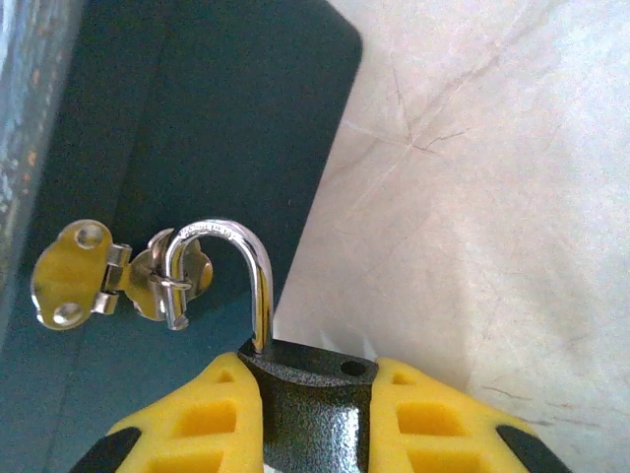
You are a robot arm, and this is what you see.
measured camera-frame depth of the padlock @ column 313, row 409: 2.9 inches
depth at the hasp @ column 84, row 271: 2.9 inches
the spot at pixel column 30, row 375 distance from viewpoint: 3.1 inches
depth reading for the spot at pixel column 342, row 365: 3.3 inches
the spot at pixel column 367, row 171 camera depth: 4.4 inches
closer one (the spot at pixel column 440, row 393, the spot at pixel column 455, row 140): the spot at pixel column 440, row 393
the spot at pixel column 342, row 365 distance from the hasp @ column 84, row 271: 2.2 inches
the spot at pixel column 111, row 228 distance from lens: 3.1 inches
